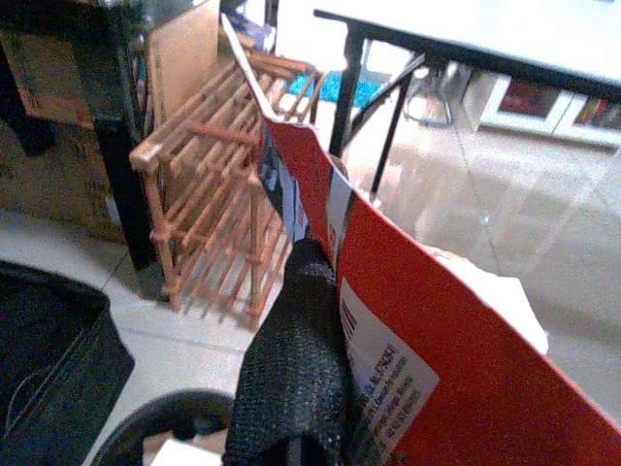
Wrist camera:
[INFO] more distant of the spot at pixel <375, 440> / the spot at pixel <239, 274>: the spot at pixel <239, 274>
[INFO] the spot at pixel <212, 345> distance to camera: 84.9 cm
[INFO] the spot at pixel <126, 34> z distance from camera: 57.3 cm
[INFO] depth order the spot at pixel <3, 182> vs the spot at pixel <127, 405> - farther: the spot at pixel <3, 182>
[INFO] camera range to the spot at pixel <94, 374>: 64.9 cm
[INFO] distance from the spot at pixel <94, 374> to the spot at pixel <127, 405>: 13.4 cm
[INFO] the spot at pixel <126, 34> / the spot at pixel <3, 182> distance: 66.2 cm
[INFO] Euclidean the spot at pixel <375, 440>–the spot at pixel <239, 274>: 95.4 cm
